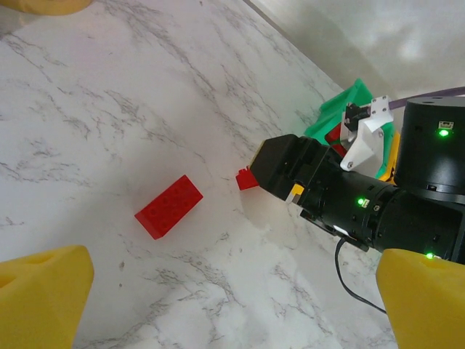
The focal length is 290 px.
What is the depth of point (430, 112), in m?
0.17
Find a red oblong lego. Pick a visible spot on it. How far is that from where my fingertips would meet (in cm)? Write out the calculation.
Where the fingertips would meet: at (234, 262), depth ≈ 9.5 cm
Red oblong lego: at (168, 207), depth ≈ 27.3 cm
Forward = object depth - fingertip depth = 27.3 - 9.5 = 17.8 cm
Right of the fingertips ≈ -6.2 cm
Down from the fingertips ≈ 0.3 cm
Straight-line distance = sqrt(forward^2 + right^2 + down^2) = sqrt(17.8^2 + (-6.2)^2 + 0.3^2) = 18.9 cm
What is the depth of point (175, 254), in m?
0.28
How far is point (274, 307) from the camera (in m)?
0.33
